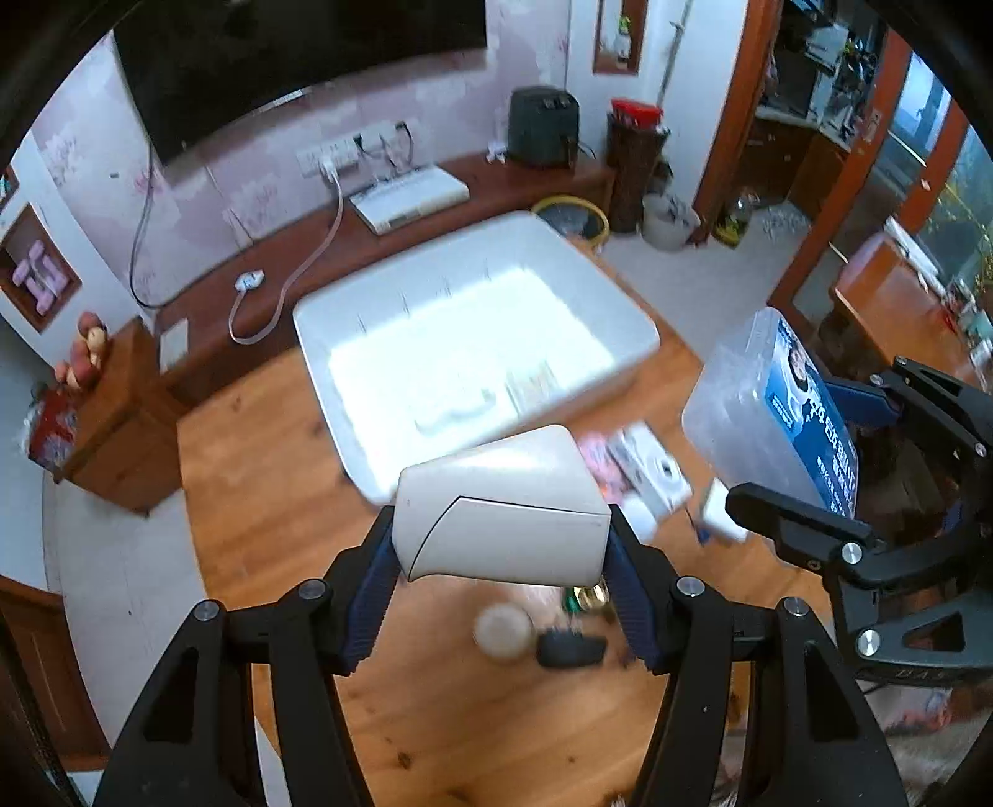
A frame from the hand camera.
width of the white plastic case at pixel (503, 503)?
4.2 cm
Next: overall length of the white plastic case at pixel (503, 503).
6.1 cm
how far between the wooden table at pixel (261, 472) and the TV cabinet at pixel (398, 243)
78.0 cm
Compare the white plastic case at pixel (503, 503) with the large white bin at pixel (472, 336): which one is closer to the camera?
the white plastic case
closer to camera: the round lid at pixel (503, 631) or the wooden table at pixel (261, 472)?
the round lid
